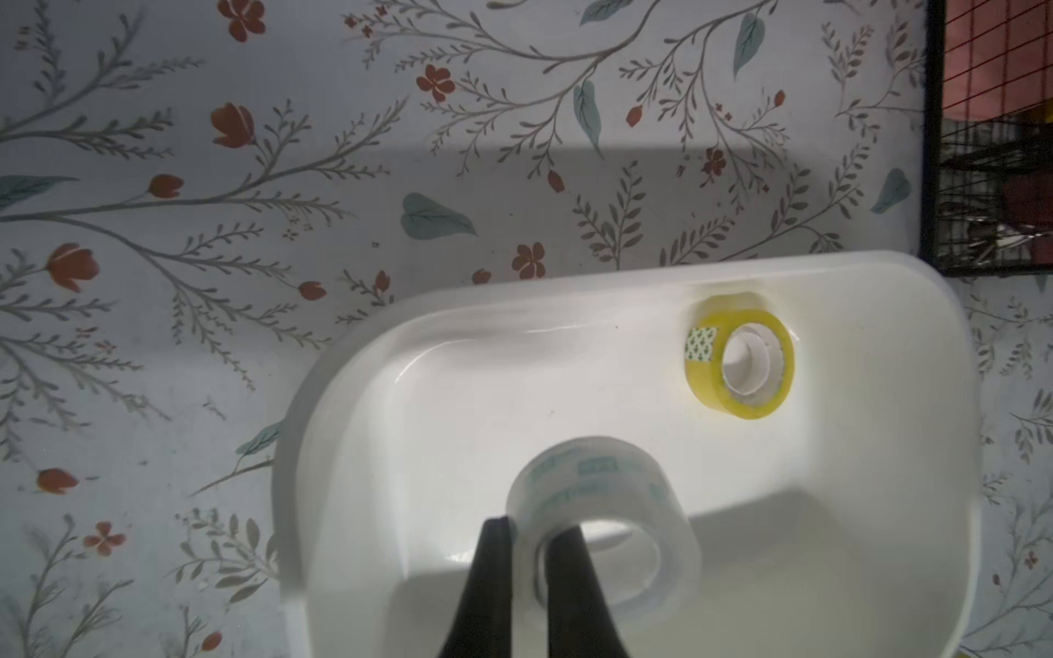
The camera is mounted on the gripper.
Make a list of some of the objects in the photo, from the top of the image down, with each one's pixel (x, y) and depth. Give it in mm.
1. yellow tape roll: [757, 388]; 178 mm
2. white plastic bin: [841, 521]; 189 mm

